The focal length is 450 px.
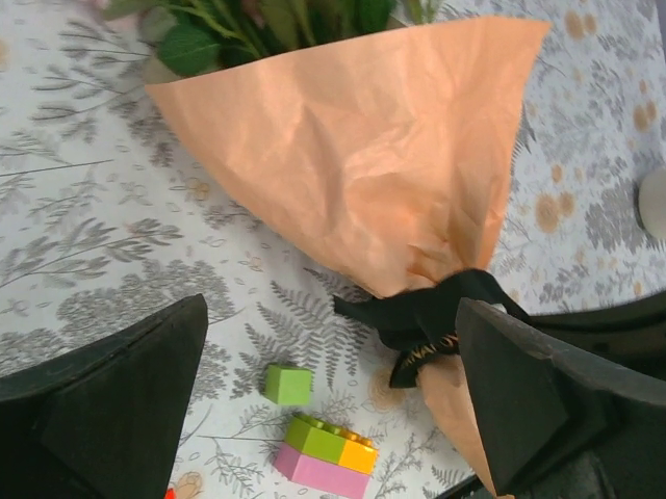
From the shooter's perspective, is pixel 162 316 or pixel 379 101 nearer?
pixel 162 316

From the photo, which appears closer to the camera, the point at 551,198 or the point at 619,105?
the point at 551,198

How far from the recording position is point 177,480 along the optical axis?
296 millimetres

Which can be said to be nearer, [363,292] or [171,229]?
[171,229]

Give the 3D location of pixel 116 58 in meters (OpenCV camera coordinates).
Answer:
(-0.145, -0.127, 0.299)

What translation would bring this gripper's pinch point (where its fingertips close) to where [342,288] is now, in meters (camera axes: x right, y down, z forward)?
(0.009, 0.012, 0.222)

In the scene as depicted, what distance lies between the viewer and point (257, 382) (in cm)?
32.9

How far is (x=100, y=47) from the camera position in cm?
29.5

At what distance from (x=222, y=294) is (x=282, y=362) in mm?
70

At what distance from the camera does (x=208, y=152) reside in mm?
255

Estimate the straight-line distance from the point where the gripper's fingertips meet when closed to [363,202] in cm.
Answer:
13.7

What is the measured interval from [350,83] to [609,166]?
0.499m

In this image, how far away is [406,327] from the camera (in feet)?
1.018

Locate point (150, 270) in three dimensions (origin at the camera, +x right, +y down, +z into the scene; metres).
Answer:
(-0.122, 0.014, 0.299)

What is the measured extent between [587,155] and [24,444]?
0.645m

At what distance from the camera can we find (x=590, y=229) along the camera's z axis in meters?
0.558

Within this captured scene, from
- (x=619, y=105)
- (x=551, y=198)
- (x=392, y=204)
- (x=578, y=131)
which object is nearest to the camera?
(x=392, y=204)

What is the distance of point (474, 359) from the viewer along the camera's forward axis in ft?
0.430

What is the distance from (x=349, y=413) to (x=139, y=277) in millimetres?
195

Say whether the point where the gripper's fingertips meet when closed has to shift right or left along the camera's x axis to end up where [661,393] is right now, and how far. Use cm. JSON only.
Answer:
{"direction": "right", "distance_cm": 5.2}

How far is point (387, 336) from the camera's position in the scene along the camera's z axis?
0.342m

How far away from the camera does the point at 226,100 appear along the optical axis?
24.6 centimetres

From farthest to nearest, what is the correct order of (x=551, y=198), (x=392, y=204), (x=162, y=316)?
1. (x=551, y=198)
2. (x=392, y=204)
3. (x=162, y=316)

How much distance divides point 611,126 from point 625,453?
66.9 cm

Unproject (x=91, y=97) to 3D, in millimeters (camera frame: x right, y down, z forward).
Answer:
(-156, -98, 289)

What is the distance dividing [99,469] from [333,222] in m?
0.199

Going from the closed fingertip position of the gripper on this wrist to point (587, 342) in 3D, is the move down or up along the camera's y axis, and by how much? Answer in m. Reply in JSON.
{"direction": "down", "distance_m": 0.030}
